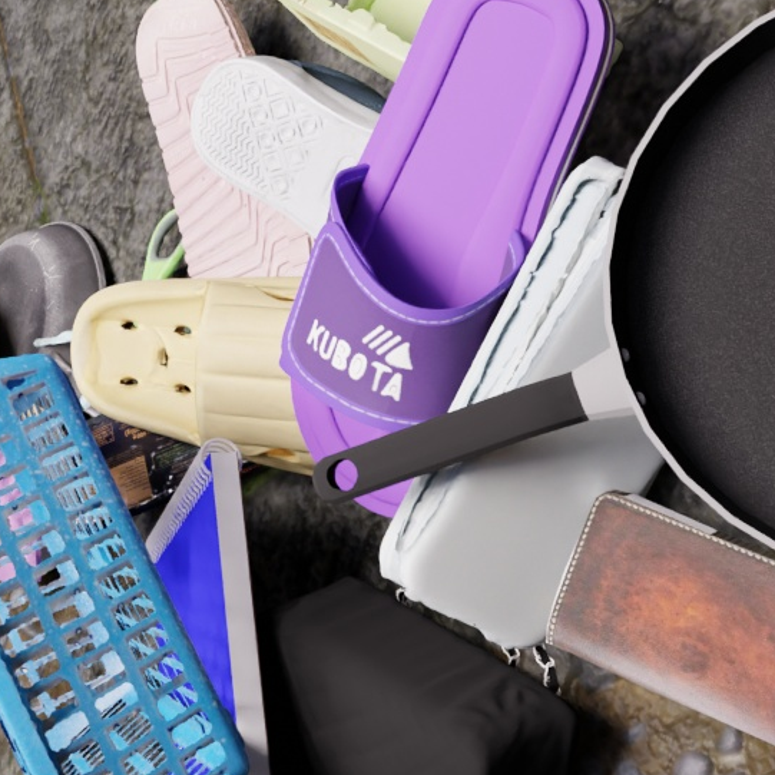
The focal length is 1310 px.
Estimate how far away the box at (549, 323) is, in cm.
58.7
